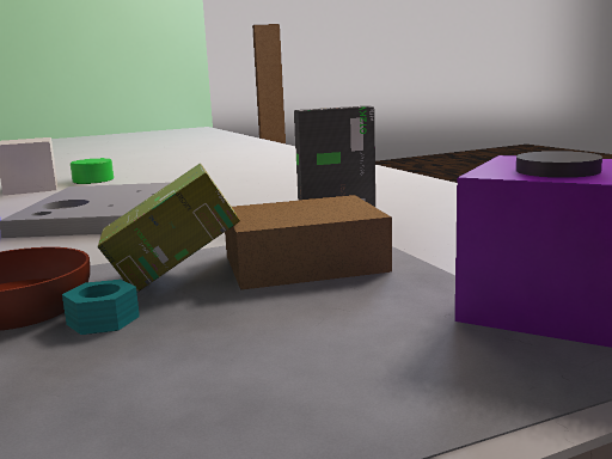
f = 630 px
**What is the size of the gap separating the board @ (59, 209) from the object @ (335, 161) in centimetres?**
12.8 centimeters

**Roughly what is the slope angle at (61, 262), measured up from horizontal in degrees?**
78°

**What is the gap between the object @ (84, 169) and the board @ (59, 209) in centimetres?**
10.2 centimeters

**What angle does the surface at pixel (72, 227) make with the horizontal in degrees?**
90°

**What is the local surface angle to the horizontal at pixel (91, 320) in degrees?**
90°

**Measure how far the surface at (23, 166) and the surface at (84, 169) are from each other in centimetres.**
7.1 centimeters

